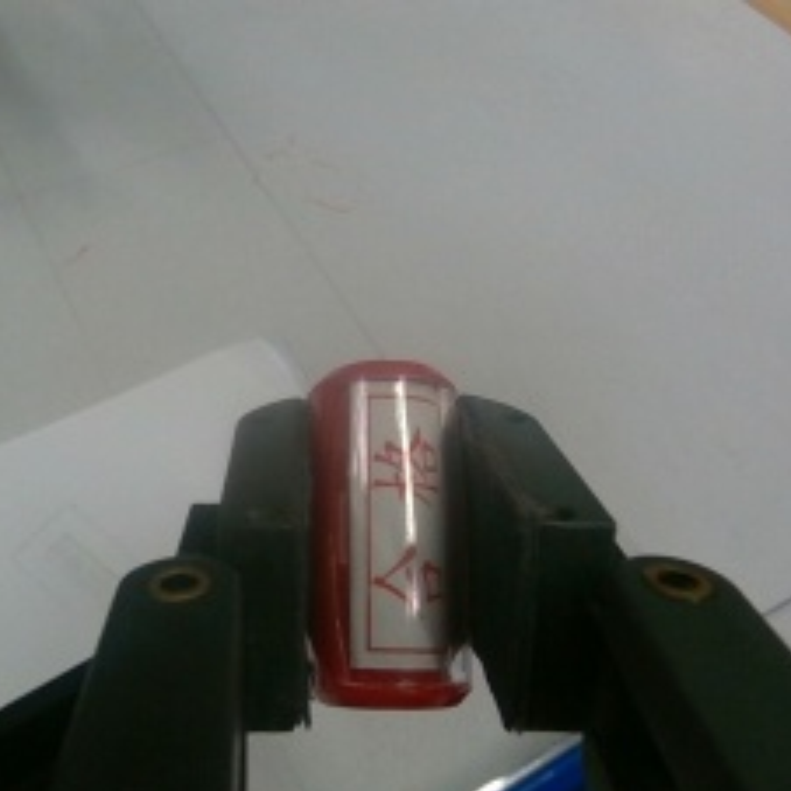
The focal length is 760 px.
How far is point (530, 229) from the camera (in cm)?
30.8
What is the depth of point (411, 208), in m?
0.312
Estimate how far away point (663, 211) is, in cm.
31.7
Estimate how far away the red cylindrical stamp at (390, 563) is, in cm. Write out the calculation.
Physical size: about 4.4 cm
Edges: (390, 362), (390, 705)
Size in pixels = 705 - 362 = 343 px
Distance from the camera = focal length * physical size / size in pixels = 760 * 4.4 / 343 = 9.7 cm
